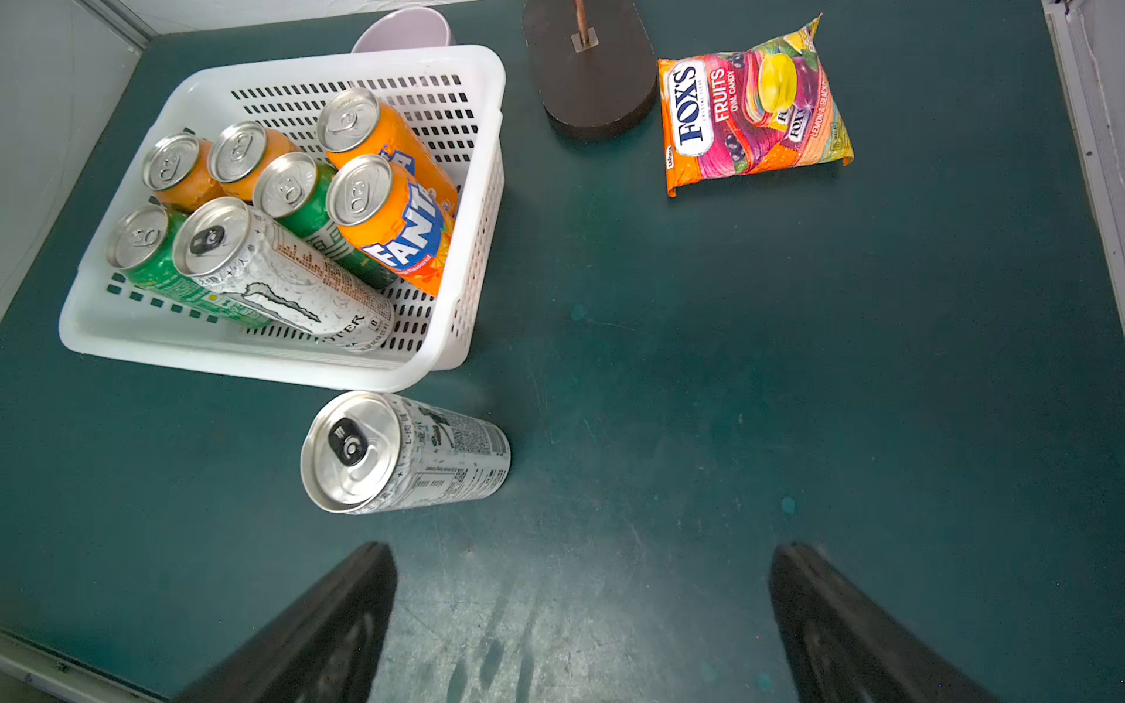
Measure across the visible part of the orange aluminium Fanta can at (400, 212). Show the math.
True size ≈ 6.2 cm
Opposite edges: (371, 257), (419, 184)
Apparent size = sqrt((419 - 371)^2 + (257 - 184)^2) = 87 px
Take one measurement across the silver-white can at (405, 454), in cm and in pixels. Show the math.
True size ≈ 5.5 cm
Opposite edges: (405, 398), (405, 507)
Apparent size = 507 - 398 = 109 px
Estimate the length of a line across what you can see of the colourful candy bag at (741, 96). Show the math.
True size ≈ 10.9 cm
Opposite edges: (730, 52), (760, 172)
Apparent size = sqrt((760 - 730)^2 + (172 - 52)^2) = 124 px
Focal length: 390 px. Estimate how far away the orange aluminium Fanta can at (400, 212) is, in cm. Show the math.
Depth = focal length * true size / apparent size = 390 * 6.2 / 87 = 27.8 cm
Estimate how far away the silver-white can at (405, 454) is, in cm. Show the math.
Depth = focal length * true size / apparent size = 390 * 5.5 / 109 = 19.7 cm
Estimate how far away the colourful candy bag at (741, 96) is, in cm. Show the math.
Depth = focal length * true size / apparent size = 390 * 10.9 / 124 = 34.3 cm
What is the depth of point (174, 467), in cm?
38.8
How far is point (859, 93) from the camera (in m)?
0.368
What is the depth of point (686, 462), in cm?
30.3
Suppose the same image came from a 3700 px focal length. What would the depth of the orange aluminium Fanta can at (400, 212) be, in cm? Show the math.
Depth = focal length * true size / apparent size = 3700 * 6.2 / 87 = 263.7 cm
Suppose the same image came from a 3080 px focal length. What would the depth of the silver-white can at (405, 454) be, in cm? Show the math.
Depth = focal length * true size / apparent size = 3080 * 5.5 / 109 = 155.4 cm
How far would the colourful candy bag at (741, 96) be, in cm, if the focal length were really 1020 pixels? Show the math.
Depth = focal length * true size / apparent size = 1020 * 10.9 / 124 = 89.7 cm
